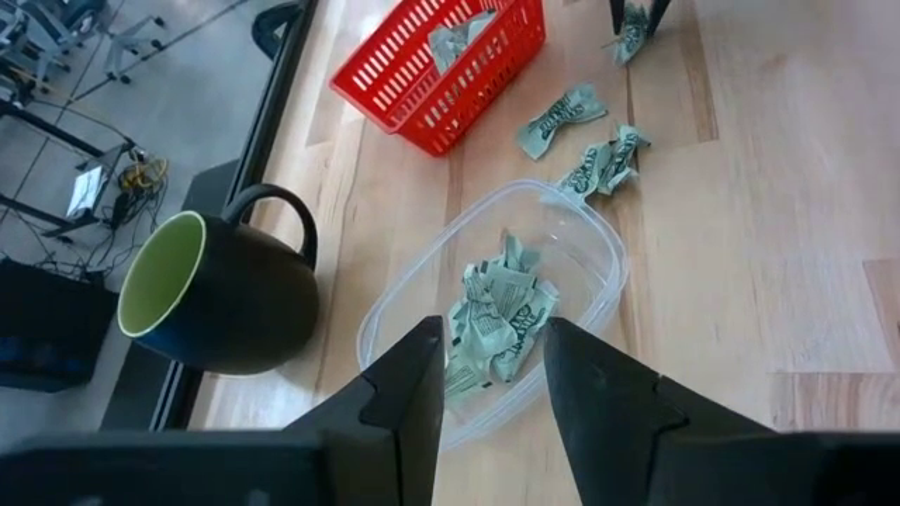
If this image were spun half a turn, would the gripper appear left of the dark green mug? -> yes
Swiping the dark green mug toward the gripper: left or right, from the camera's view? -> right
